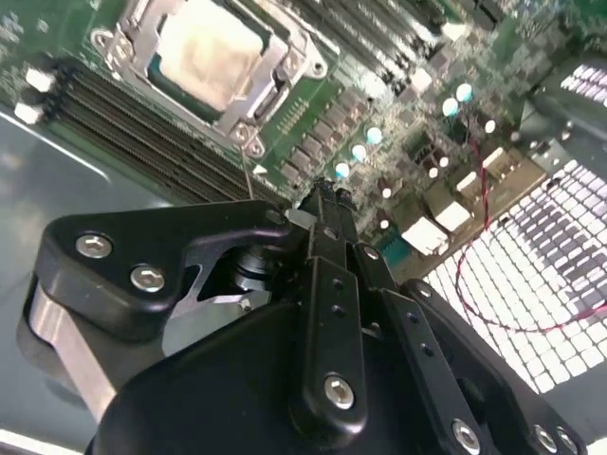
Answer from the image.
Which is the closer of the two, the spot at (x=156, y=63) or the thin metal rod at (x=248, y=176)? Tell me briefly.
The spot at (x=156, y=63), it seems.
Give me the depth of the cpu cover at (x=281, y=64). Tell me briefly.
Roughly 18.7 cm.
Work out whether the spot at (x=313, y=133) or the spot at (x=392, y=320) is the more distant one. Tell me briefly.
Looks like the spot at (x=313, y=133).
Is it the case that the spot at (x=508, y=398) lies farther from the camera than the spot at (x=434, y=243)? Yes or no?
No.
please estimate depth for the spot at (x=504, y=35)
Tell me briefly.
Somewhere near 18.2 cm.
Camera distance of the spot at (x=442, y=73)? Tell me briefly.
18.9 cm, roughly.
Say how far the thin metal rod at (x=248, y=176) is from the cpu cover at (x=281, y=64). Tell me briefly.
Best guess: 6.6 cm.
